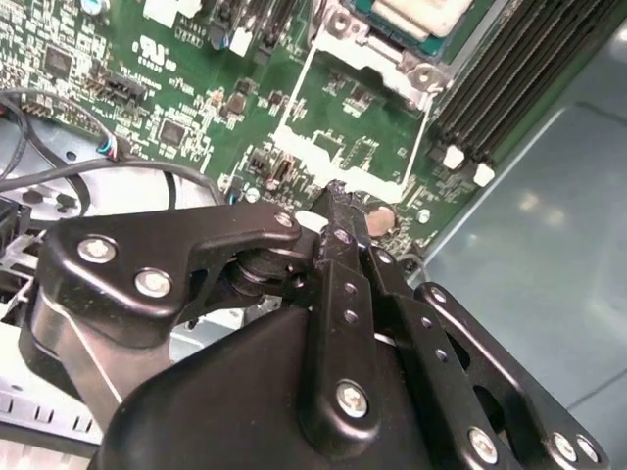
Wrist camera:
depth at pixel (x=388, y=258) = 5.1 inches.
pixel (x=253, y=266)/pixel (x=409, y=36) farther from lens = Pixel (x=409, y=36).
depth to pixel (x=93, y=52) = 7.0 inches.
